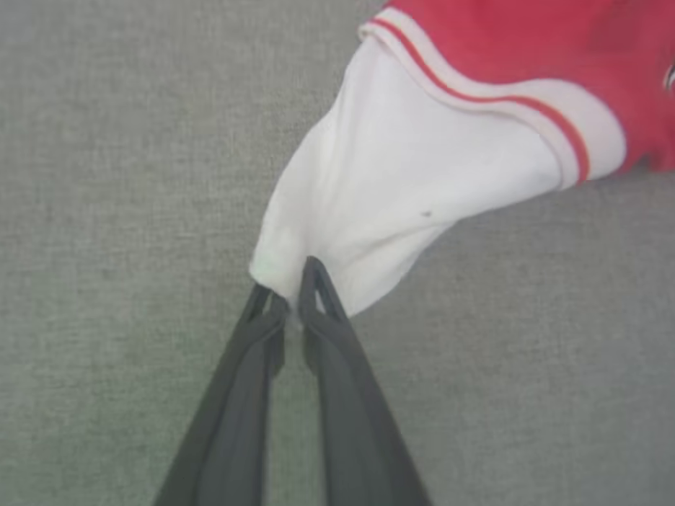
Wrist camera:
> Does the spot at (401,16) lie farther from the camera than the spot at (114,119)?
yes
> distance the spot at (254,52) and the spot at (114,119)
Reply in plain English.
~2.4 inches
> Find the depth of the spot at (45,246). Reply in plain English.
Close to 4.4 inches.
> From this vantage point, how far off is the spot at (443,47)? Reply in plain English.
The depth is 5.7 inches.
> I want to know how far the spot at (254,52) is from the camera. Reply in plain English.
Maybe 5.5 inches.
